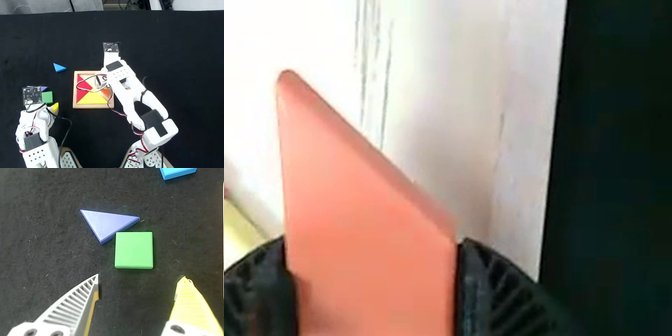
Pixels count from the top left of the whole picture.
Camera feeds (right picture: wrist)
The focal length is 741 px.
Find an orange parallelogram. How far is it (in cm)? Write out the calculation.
Pixel: (363, 227)
Edge pixels: (295, 285), (455, 275)
Size in the image = sqrt((455 - 295)^2 + (285 - 275)^2) = 160 px
Real size ≈ 2.6 cm
Depth = focal length * real size / size in the image = 741 * 2.6 / 160 = 12.0 cm
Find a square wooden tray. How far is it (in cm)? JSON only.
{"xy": [541, 49], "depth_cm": 12.9}
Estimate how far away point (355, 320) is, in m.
0.118
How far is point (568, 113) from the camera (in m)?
0.134
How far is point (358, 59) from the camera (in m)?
0.135
